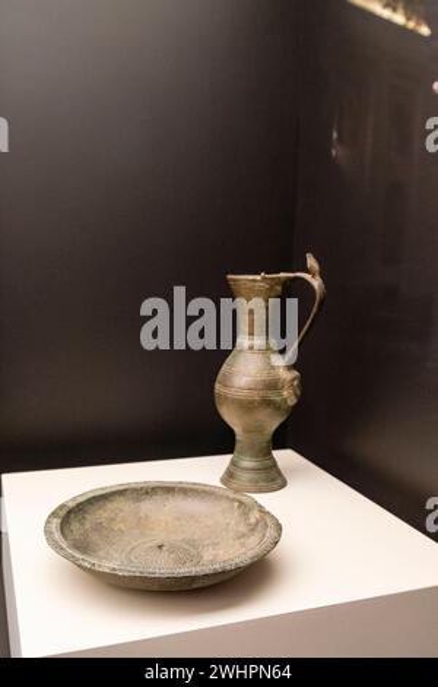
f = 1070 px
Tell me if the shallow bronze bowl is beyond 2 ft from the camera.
Yes
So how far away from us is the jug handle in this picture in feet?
4.0 ft
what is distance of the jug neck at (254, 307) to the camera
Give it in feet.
4.1 ft
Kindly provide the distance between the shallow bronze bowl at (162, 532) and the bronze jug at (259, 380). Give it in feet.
0.7 ft
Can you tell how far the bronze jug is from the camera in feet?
4.0 ft
